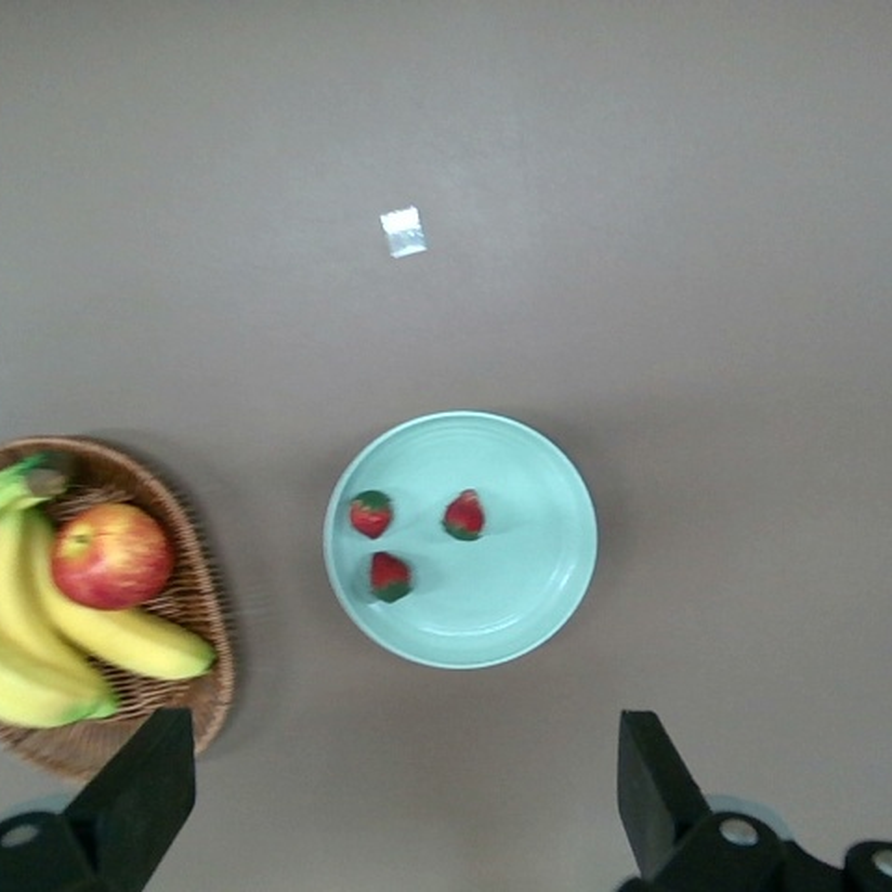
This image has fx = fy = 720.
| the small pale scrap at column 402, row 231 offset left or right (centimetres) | 2.7 left |
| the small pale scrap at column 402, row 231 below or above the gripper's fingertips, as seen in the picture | above |
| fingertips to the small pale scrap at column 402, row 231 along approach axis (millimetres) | 361 |
